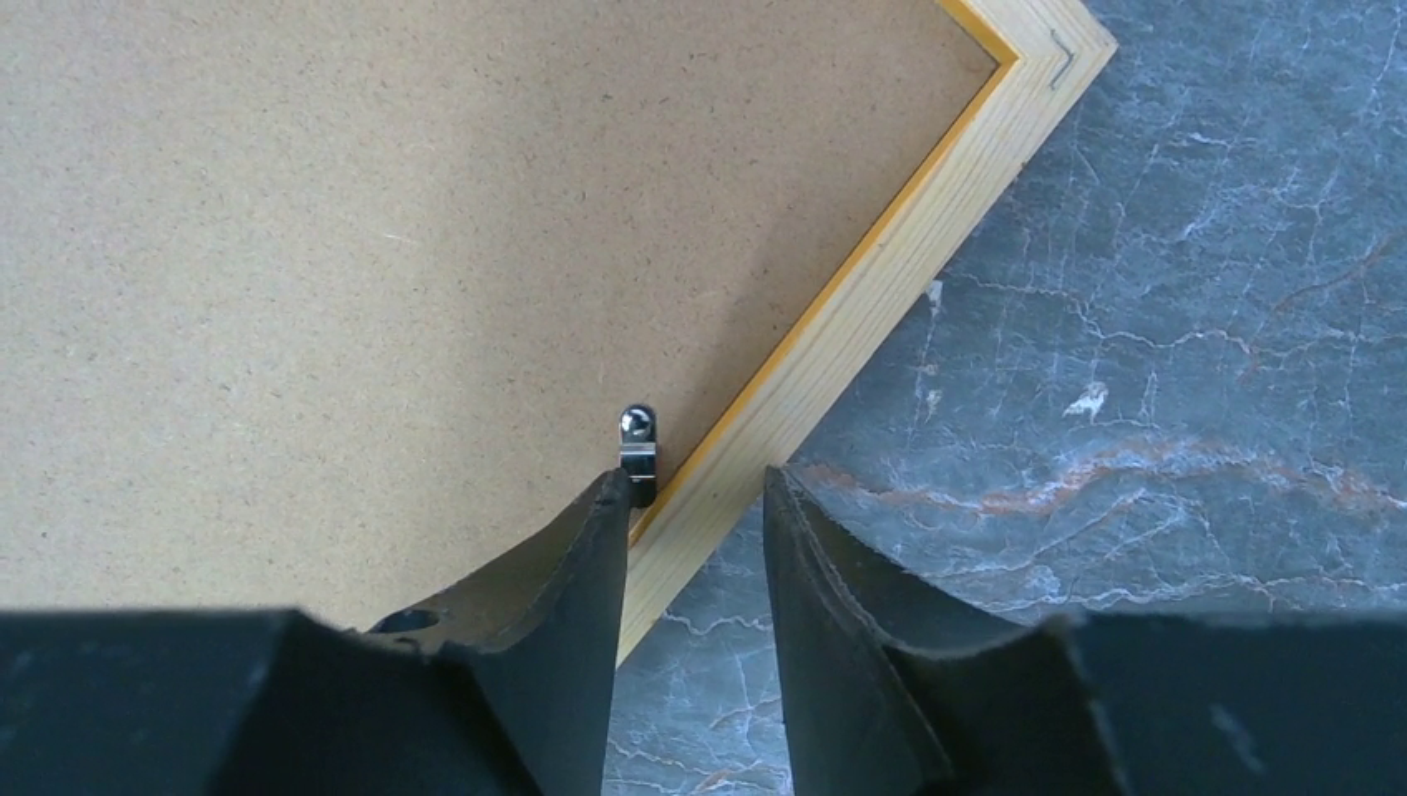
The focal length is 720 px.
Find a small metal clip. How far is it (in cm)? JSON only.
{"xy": [639, 436], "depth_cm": 16.0}
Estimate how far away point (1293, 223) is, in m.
0.162
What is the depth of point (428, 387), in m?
0.156
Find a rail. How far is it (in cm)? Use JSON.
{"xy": [863, 291], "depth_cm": 15.0}
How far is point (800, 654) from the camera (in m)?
0.093
